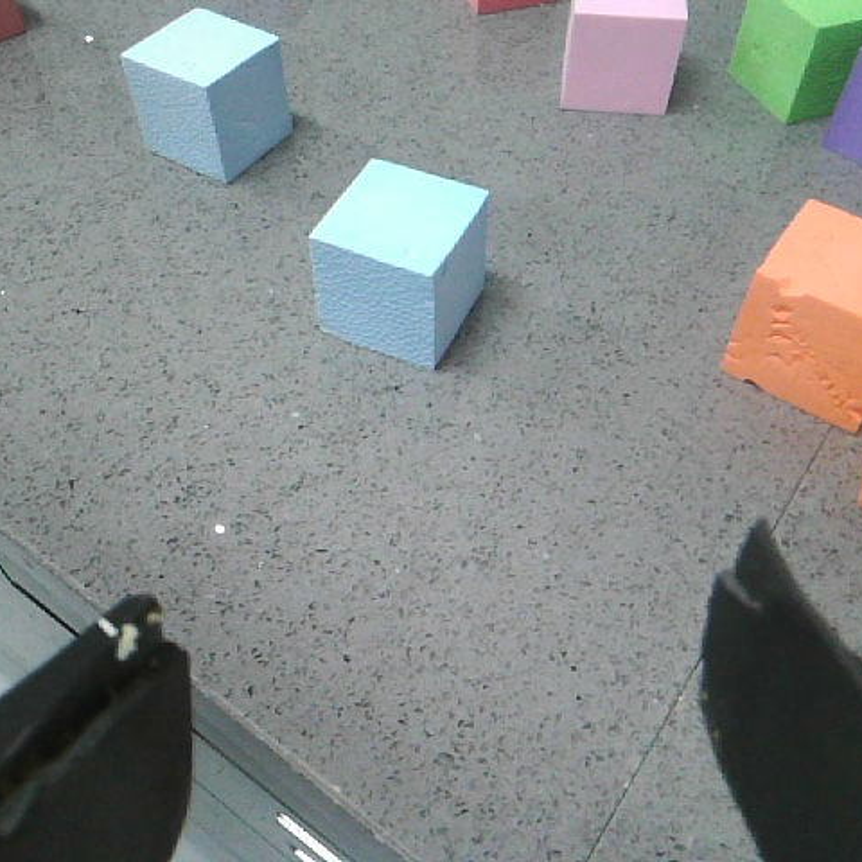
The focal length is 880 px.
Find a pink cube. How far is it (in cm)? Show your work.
Location: (624, 43)
Opposite edges: (566, 51), (677, 58)
Span in the image = √((677 − 566)² + (58 − 51)²) = 111 px
Physical span ≈ 6.2 cm
Depth = focal length × physical span / span in the image = 880 × 6.2 / 111 = 49.2 cm
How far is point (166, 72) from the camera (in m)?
0.46
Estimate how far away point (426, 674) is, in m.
0.32
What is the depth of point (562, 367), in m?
0.41
